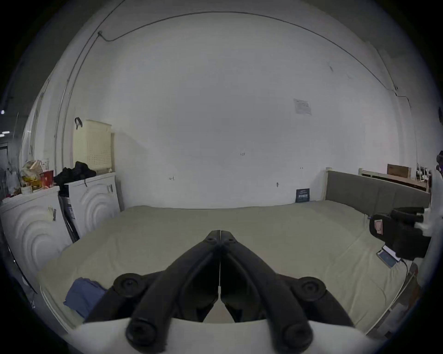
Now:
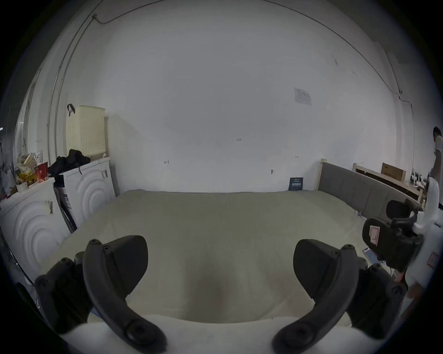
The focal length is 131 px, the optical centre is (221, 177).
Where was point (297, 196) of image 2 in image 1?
[304, 207]
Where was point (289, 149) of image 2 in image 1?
[293, 160]
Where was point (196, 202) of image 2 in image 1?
[201, 218]
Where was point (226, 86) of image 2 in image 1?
[228, 102]
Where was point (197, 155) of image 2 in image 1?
[201, 171]
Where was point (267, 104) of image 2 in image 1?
[268, 117]
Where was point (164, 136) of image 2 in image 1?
[168, 152]
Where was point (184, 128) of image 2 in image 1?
[188, 144]
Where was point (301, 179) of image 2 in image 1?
[307, 190]
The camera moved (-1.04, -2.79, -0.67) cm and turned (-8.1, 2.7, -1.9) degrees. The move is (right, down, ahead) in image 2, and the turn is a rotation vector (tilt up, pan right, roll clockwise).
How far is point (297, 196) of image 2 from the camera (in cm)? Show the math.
In image 1: (304, 207)
Lens distortion: too large to triangulate
Depth ≈ 106.0 cm
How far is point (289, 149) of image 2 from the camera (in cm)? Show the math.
In image 1: (293, 160)
Lens distortion: too large to triangulate
Depth ≈ 115.0 cm
